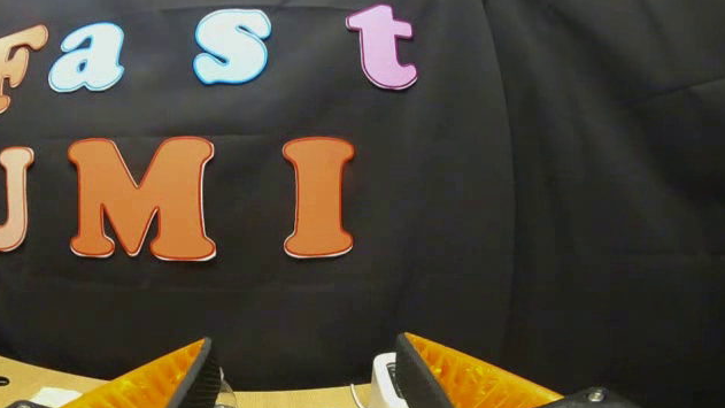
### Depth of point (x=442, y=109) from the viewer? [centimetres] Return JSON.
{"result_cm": 88.6}

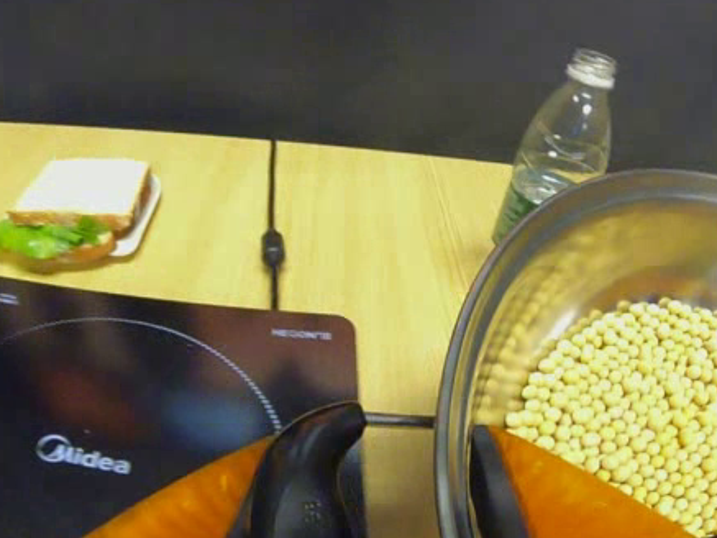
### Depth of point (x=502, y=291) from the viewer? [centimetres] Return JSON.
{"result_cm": 14.8}

